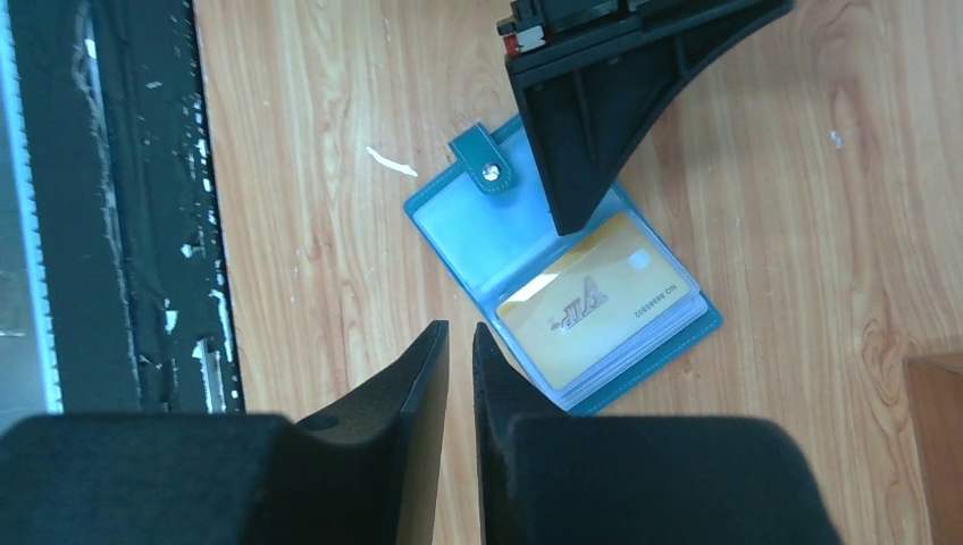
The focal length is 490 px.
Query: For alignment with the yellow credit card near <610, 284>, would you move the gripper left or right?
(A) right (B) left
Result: A
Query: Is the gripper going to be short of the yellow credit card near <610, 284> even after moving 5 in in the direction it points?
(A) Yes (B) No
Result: B
